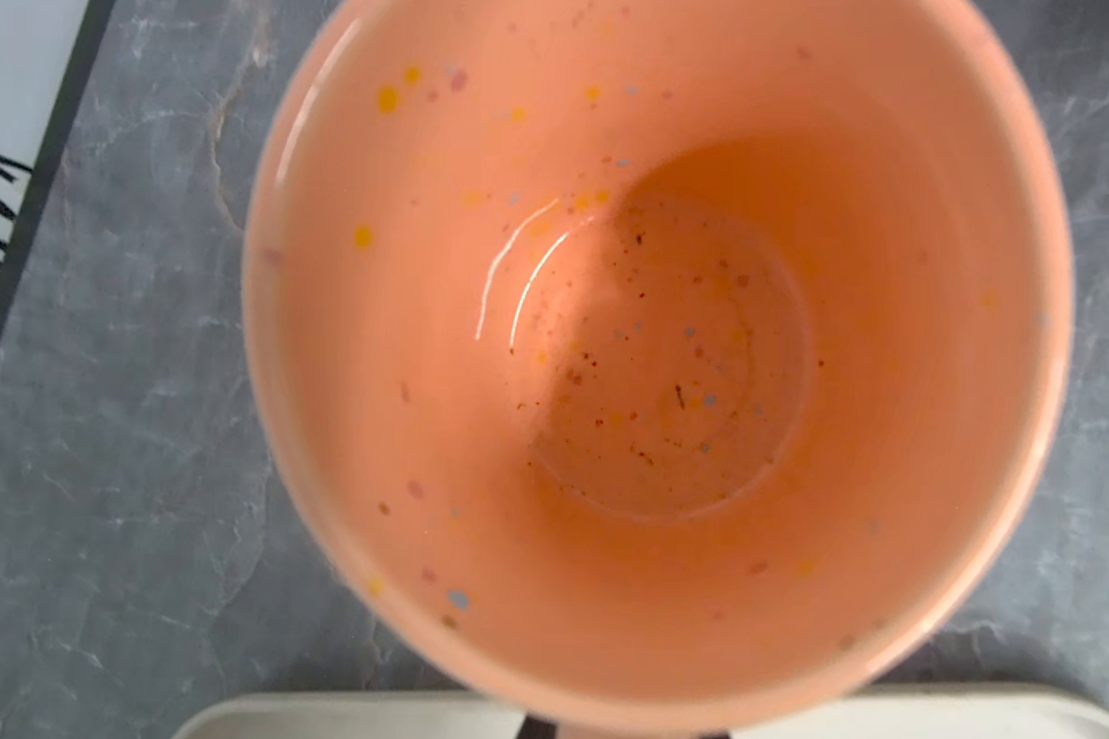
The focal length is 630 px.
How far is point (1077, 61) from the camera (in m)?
0.15
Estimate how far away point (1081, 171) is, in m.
0.15
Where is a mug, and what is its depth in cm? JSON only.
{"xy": [633, 313], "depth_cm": 12.6}
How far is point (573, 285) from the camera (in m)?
0.13
